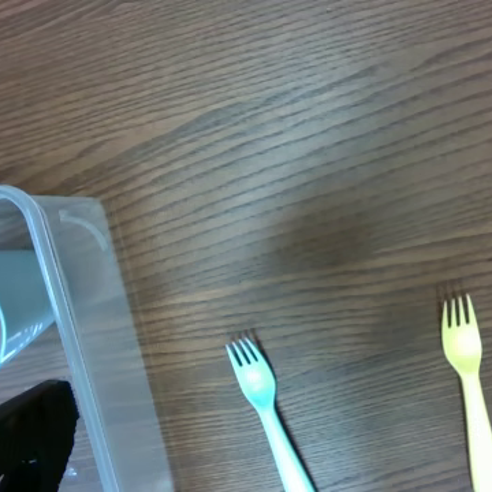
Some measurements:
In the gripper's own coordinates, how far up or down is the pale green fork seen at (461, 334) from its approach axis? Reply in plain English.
For the arm to point straight at the pale green fork seen at (461, 334), its up/down shift in gripper coordinates is 4.3 inches down.

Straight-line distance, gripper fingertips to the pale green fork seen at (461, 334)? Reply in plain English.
Around 9.6 inches to the pale green fork seen at (461, 334).

